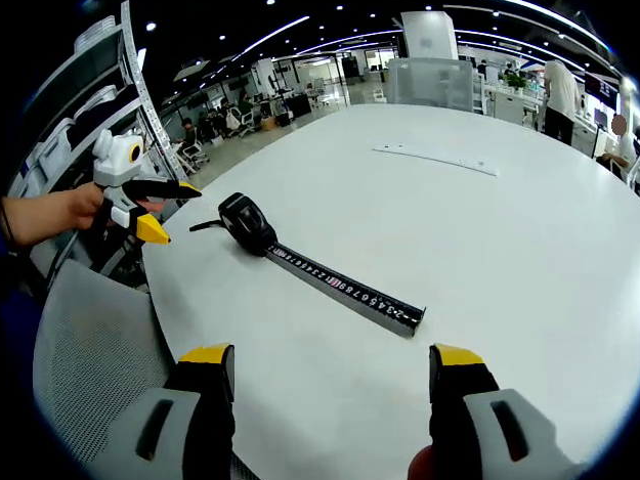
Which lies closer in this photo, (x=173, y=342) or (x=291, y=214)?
(x=173, y=342)

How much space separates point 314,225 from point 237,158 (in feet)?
12.137

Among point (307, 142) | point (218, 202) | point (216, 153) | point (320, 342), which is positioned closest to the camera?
point (320, 342)

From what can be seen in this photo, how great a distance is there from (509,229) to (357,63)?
684.8cm

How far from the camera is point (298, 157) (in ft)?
1.867

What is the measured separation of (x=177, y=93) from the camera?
428.7 centimetres

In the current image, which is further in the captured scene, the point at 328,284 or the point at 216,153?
the point at 216,153

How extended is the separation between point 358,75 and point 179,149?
5.137 meters

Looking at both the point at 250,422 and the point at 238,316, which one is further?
the point at 238,316

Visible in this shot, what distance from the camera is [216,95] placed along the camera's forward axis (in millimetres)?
4843

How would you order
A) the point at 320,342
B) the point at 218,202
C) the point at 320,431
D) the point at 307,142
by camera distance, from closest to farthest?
the point at 320,431, the point at 320,342, the point at 218,202, the point at 307,142

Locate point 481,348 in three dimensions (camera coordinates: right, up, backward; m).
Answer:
(0.154, -0.103, -0.145)

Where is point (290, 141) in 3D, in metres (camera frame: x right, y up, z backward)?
(-0.105, 0.345, -0.705)

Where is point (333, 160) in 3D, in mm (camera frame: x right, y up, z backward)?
(31, 191, -494)

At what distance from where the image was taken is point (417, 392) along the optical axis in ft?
0.460

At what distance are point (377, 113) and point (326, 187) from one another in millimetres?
611

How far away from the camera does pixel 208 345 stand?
22.3 cm

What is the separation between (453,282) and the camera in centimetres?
20.5

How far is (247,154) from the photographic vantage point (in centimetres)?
340.4

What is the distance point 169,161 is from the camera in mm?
839

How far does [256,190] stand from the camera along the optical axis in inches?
18.89

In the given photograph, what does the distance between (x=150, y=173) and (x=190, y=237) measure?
3.259 feet

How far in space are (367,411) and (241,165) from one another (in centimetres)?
72.3
